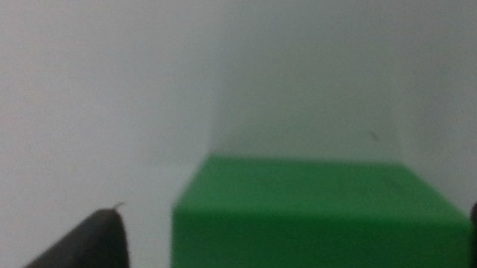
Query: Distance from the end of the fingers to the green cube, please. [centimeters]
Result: 1.6
